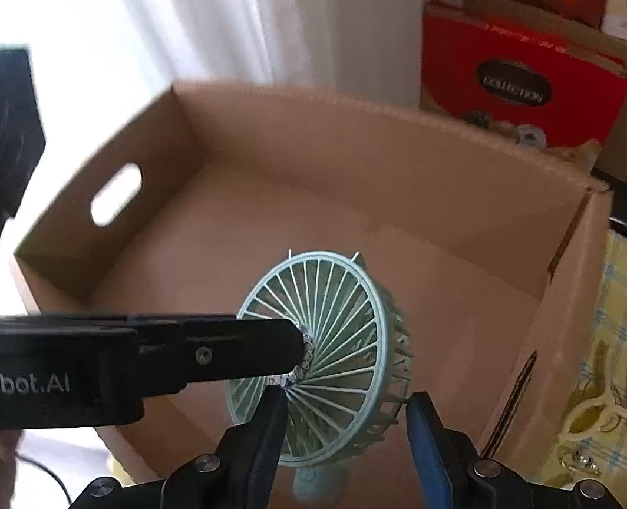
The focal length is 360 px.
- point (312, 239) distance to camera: 29.9cm
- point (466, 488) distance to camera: 6.1cm
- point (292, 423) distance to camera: 11.9cm
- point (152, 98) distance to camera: 32.2cm
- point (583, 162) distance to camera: 44.6cm
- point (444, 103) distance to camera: 53.3cm
